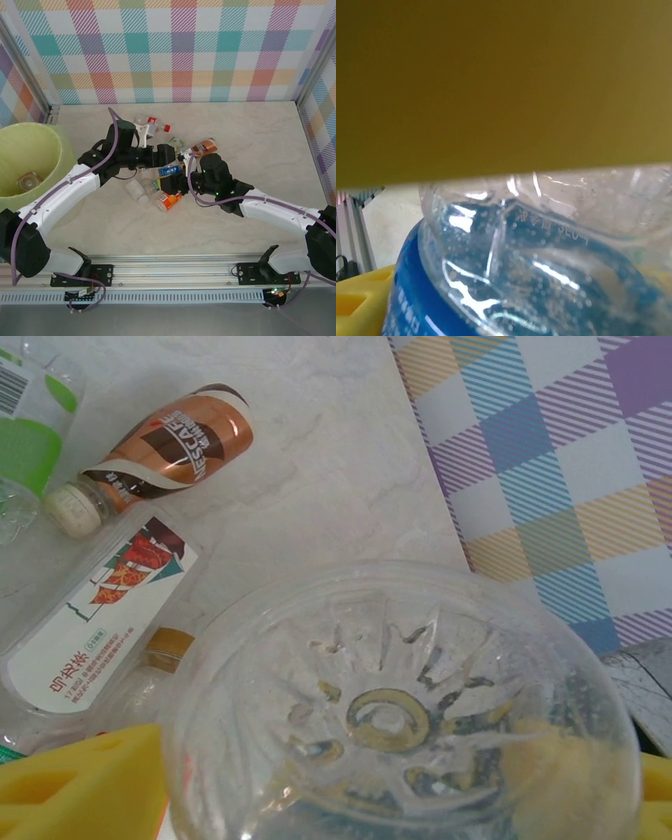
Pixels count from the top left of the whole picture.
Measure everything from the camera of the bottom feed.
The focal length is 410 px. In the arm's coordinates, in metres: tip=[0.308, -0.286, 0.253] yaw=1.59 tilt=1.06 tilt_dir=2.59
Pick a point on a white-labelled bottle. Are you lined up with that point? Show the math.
White-labelled bottle: at (100, 625)
Going straight down, the gripper lands at: (66, 747)
Offset right in the picture ~ -0.012 m (measured in the arm's xy plane; from this camera angle, the point appears right of the landing spot)
Offset up in the picture ~ 0.060 m
Picture right, in the arm's axes = (cos(yaw), sin(yaw)) = (cos(1.59), sin(1.59)) = (-0.019, 1.000)
Picture up, in the arm's axes = (-sin(yaw), cos(yaw)) = (-1.000, -0.019)
Move = offset right * picture right + offset up * picture up = -0.012 * (-0.019, 1.000) + 0.060 * (-1.000, -0.019) = (-0.060, -0.013) m
Target = tip + move = (0.308, -0.286) + (-0.060, -0.013) = (0.248, -0.299) m
Distance to move = sqrt((-0.060)**2 + (-0.013)**2) = 0.061 m
Lined up (within 0.02 m)? 0.061 >= 0.02, so no
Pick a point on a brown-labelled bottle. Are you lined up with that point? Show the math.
Brown-labelled bottle: at (174, 441)
Going straight down, the gripper lands at: (66, 747)
Offset right in the picture ~ 0.012 m
Offset up in the picture ~ 0.200 m
Picture right, in the arm's axes = (cos(yaw), sin(yaw)) = (cos(1.59), sin(1.59)) = (-0.019, 1.000)
Picture up, in the arm's axes = (-sin(yaw), cos(yaw)) = (-1.000, -0.019)
Move = offset right * picture right + offset up * picture up = 0.012 * (-0.019, 1.000) + 0.200 * (-1.000, -0.019) = (-0.200, 0.008) m
Target = tip + move = (0.308, -0.286) + (-0.200, 0.008) = (0.108, -0.278) m
Distance to move = sqrt((-0.200)**2 + 0.008**2) = 0.200 m
Lined up (within 0.02 m)? 0.200 >= 0.02, so no
